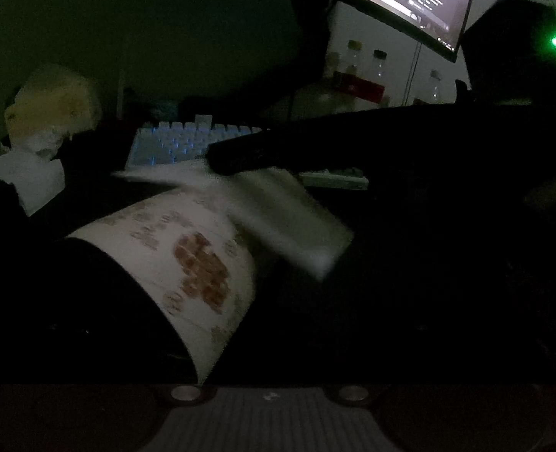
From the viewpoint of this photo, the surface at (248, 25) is 45.2 cm away.
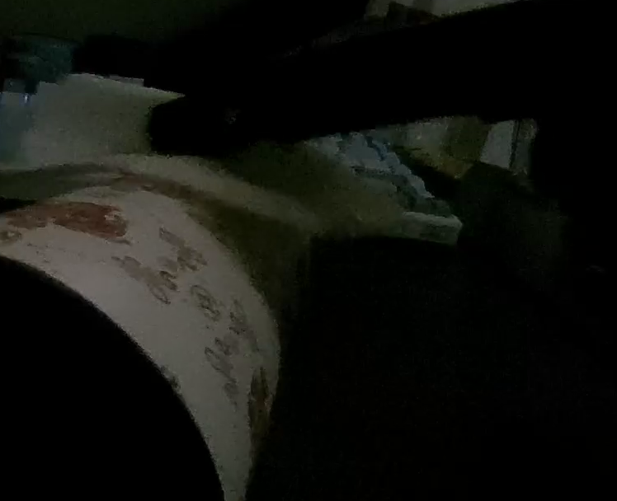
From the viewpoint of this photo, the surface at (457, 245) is 42.8 cm away.
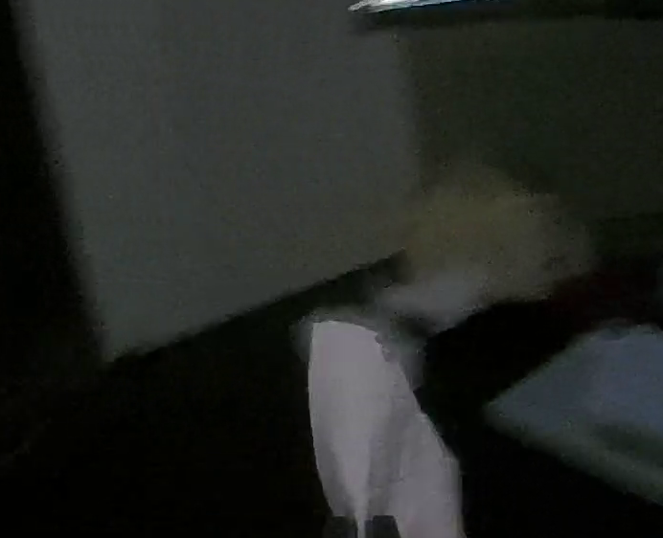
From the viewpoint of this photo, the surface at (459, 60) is 76.5 cm away.
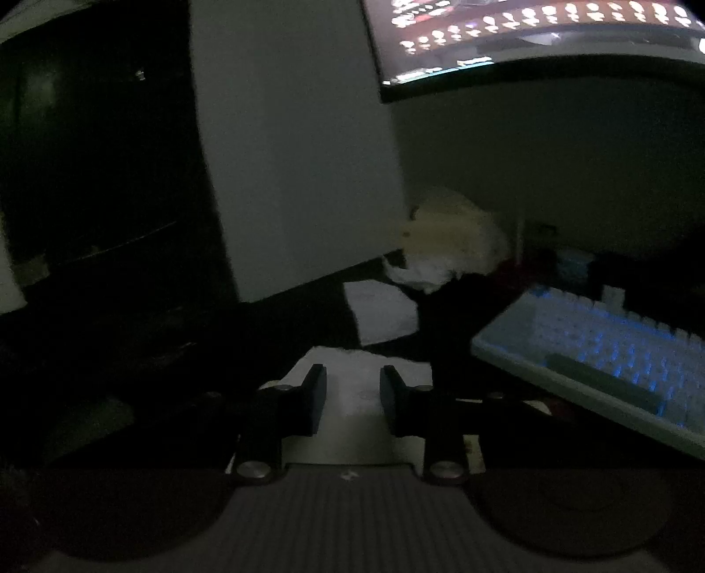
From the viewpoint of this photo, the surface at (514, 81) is 20.4 cm away.
